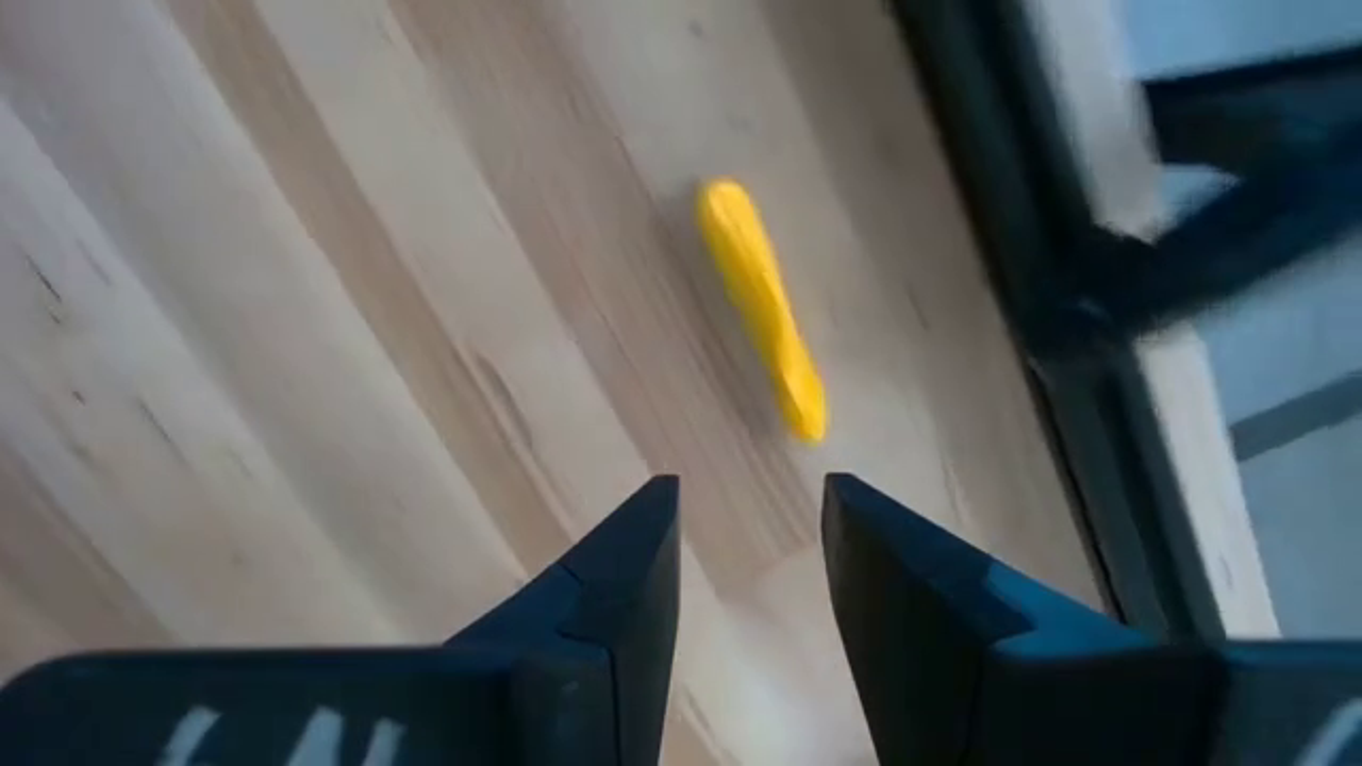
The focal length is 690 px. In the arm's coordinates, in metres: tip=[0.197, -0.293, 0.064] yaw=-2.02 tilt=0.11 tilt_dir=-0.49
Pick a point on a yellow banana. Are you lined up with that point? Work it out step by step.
Yellow banana: at (760, 309)
Going straight down, the gripper lands at: (731, 383)
Gap right in the image ≈ 0.005 m
Gap up in the image ≈ 0.021 m
Image right, in the arm's axes = (cos(yaw), sin(yaw)) = (cos(-2.02), sin(-2.02)) = (-0.434, -0.901)
Image up, in the arm's axes = (-sin(yaw), cos(yaw)) = (0.901, -0.434)
Move = gap right × image right + gap up × image up = 0.005 × (-0.434, -0.901) + 0.021 × (0.901, -0.434) = (0.017, -0.014) m
Target = tip + move = (0.197, -0.293) + (0.017, -0.014) = (0.214, -0.307) m
Length of the move = √(0.017² + (-0.014)²) = 0.022 m
Lined up (within 0.02 m)? 0.022 ≥ 0.02, so no
